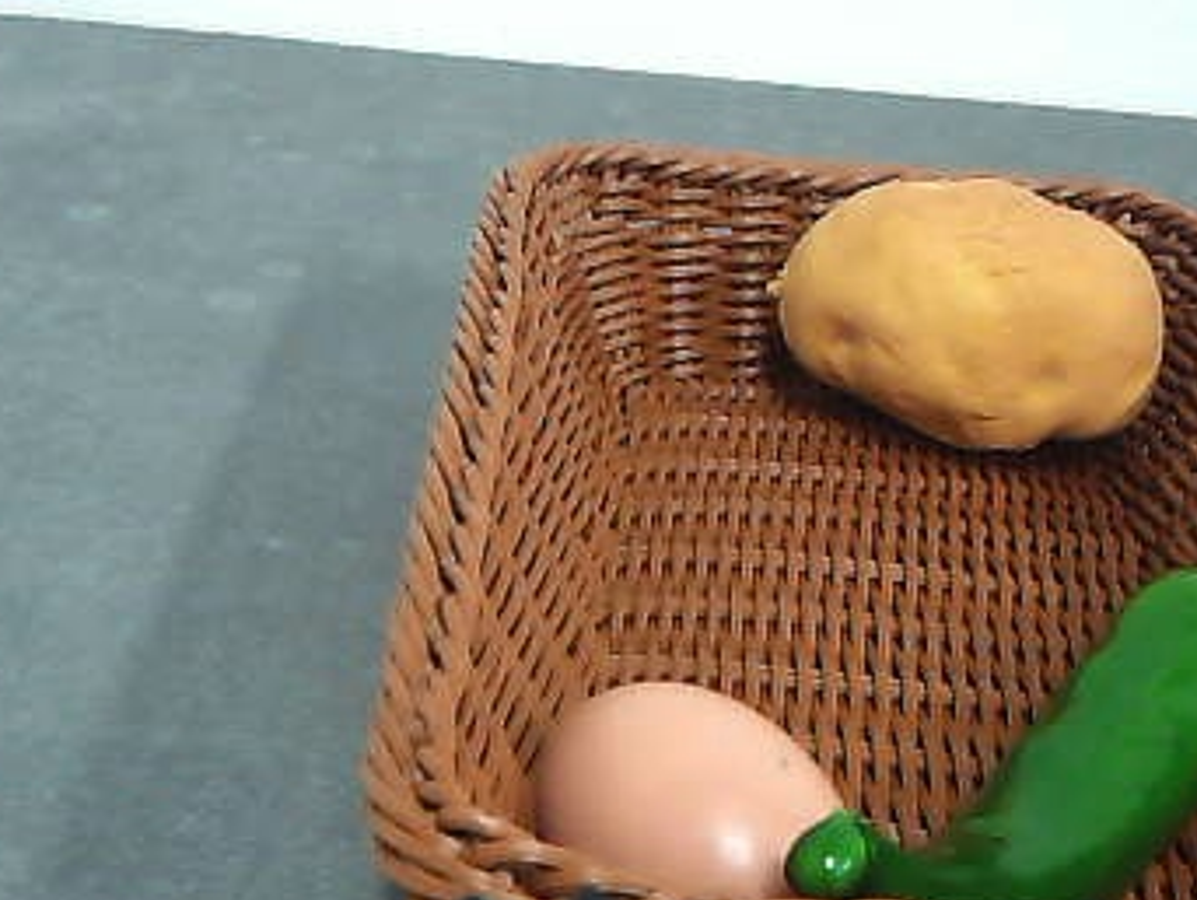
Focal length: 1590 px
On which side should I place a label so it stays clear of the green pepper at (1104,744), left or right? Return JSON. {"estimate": "left"}
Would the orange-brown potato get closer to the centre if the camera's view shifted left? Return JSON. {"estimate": "no"}
